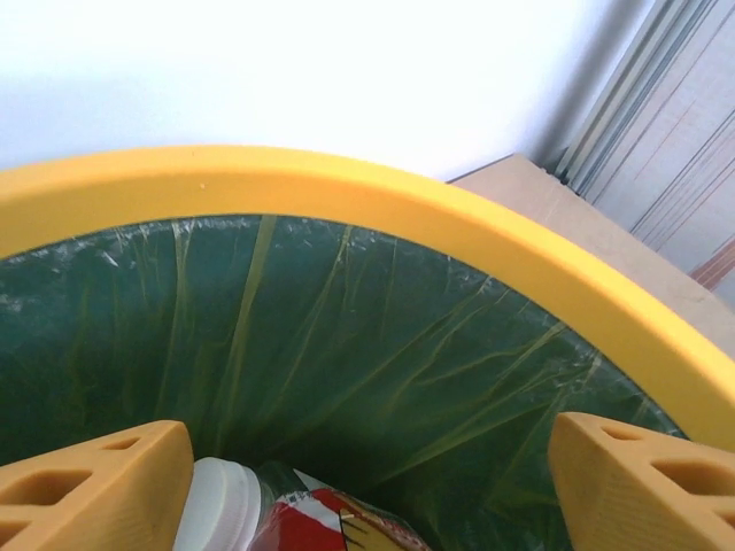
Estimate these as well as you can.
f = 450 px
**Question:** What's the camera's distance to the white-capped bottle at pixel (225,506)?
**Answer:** Roughly 15.3 centimetres from the viewpoint.

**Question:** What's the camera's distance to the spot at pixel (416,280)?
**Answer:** Roughly 15.7 centimetres from the viewpoint.

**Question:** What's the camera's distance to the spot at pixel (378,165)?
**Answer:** Roughly 14.6 centimetres from the viewpoint.

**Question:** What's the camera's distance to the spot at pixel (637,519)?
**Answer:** Roughly 6.3 centimetres from the viewpoint.

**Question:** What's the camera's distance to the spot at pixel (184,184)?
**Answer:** Roughly 13.3 centimetres from the viewpoint.

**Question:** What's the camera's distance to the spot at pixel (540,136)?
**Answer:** Roughly 74.3 centimetres from the viewpoint.

